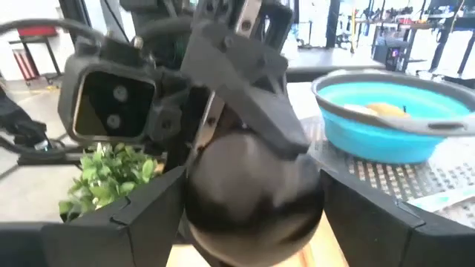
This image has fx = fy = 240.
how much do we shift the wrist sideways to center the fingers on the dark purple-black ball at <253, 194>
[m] left 0.005 metres
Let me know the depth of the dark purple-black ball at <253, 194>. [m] approx. 0.078 metres
